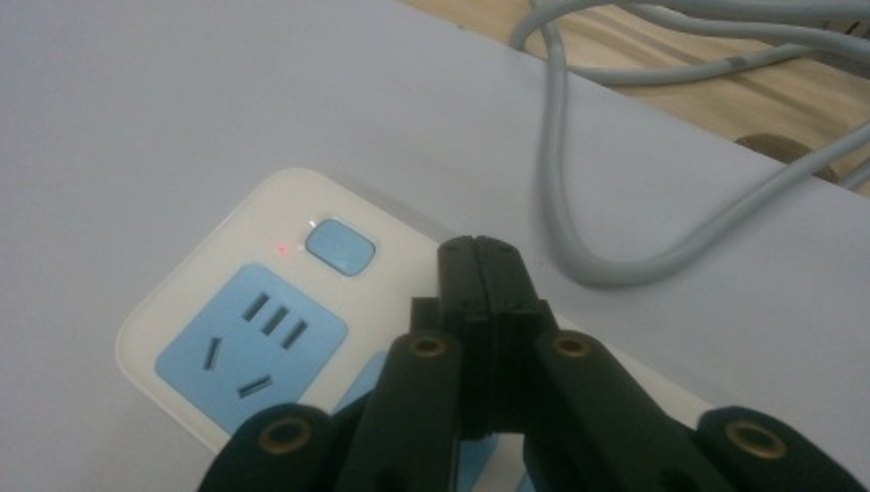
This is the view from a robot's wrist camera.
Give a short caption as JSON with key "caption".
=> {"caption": "A black gripper over a white and blue power strip beside a grey cable"}
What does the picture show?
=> A black gripper is held above a white power strip with blue socket panels, with a looped grey cable nearby on a pale surface.
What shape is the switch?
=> It is a rectangle with rounded corners.
